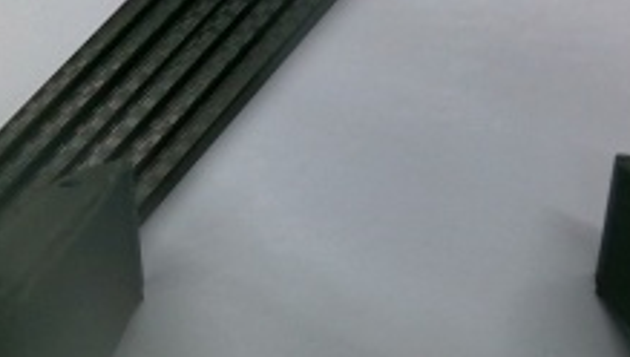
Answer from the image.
The distance from the camera to the surface at [142, 303] is 0.11 meters.
The surface at [559, 257] has a depth from the camera of 0.11 meters.
The distance between the lens and the surface at [378, 90] is 0.12 meters.
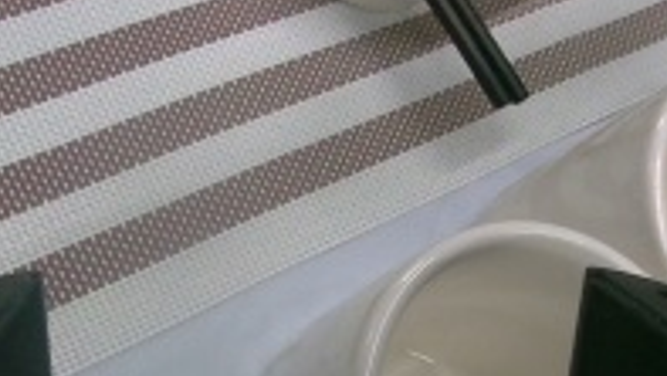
The distance from the camera to the surface at [363, 49] is 0.20 meters.
The surface at [401, 181] has a depth from the camera of 0.19 meters.
The distance between the lens and the surface at [211, 316] is 0.16 meters.
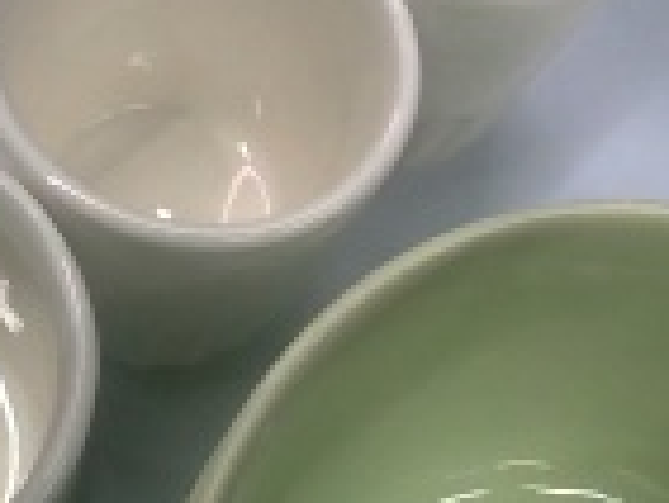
The distance from the camera to the surface at [158, 177] is 0.20 meters.
The surface at [386, 339] has a depth from the camera of 0.13 meters.
The distance between the lens and the surface at [367, 310] is 0.12 meters.
